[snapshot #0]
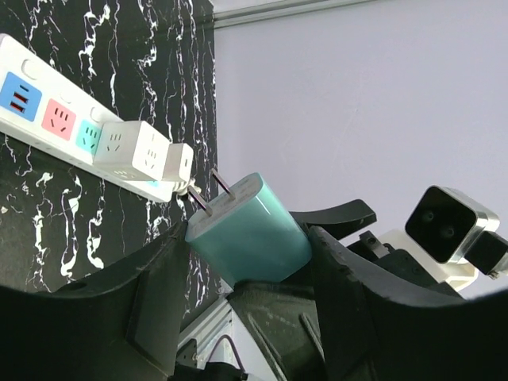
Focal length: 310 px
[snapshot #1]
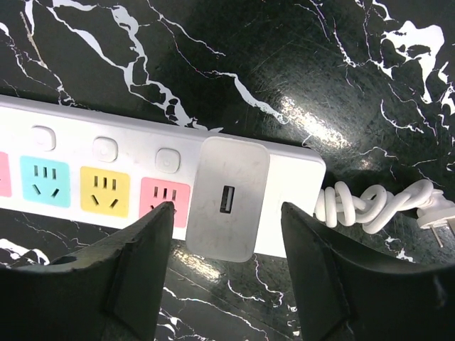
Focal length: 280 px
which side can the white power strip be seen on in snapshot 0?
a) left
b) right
a
